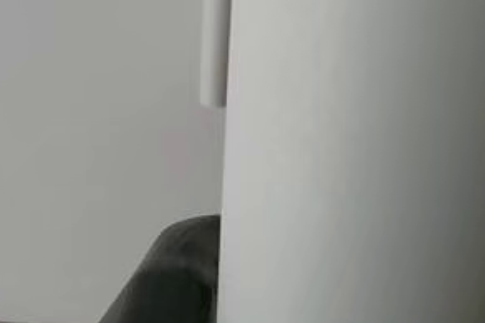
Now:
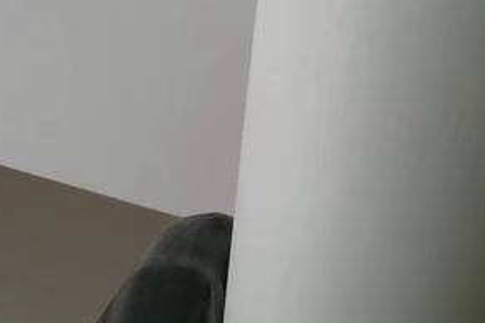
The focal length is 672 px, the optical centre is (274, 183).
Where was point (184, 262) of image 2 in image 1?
on the gripper
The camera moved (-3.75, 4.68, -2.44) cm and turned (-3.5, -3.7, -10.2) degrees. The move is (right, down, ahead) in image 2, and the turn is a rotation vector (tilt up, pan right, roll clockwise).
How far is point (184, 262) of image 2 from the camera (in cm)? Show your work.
In image 1: it moves with the camera, so can't triangulate
Depth by eye ~ 7.2 cm
